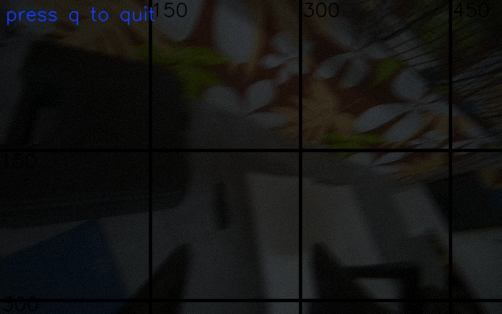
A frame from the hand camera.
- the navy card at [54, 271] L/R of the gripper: Left
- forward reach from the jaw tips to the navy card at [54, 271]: 6 cm
